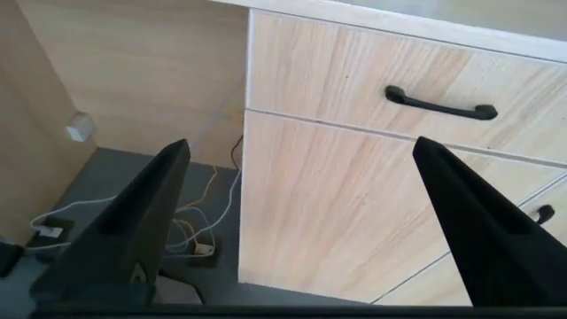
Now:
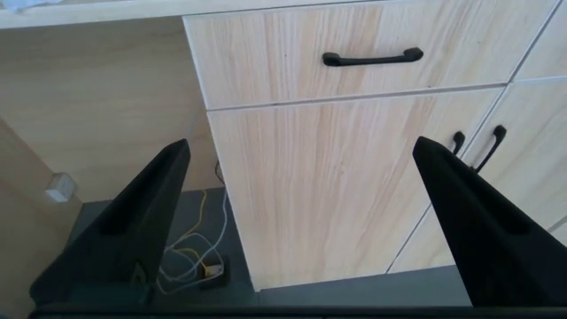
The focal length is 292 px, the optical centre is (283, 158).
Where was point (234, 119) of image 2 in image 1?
[271, 124]
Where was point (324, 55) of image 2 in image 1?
[388, 87]
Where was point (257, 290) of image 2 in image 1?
[241, 281]
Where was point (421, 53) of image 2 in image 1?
[495, 113]
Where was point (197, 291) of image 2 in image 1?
[183, 264]
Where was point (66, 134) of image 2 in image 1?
[99, 78]
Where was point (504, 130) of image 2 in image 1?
[552, 211]
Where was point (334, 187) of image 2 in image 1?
[349, 213]
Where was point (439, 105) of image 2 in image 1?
[492, 167]
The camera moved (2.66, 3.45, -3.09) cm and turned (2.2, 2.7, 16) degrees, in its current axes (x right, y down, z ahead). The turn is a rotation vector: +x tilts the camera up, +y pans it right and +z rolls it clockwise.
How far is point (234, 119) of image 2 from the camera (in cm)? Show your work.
Same point in image 1: (271, 124)
Lens distortion: small
With the camera's turn undone = (271, 124) rotated by (-2.2, -2.7, -16) degrees = (250, 142)
Disparity in y = 142 - 119 = 23 px
Pixels from centre = 142 - 158 = -16 px
Depth = (focal length · move down - pixels from centre · move ahead) / disparity = (292 · 3.45 - (-16) · (-3.09)) / 23 = (1007.4 - 49.44) / 23 = 957.96 / 23 = 41.7 cm
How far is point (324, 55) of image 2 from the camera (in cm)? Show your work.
Same point in image 1: (388, 87)
Lens distortion: small
With the camera's turn undone = (388, 87) rotated by (-2.2, -2.7, -16) degrees = (351, 76)
Disparity in x = 351 - 324 = 27 px
Pixels from centre = 351 - 283 = 68 px
Depth = (focal length · move right - pixels from centre · move ahead) / disparity = (292 · 2.66 - 68 · (-3.09)) / 27 = (776.72 - (-210.12)) / 27 = 986.84 / 27 = 36.5 cm
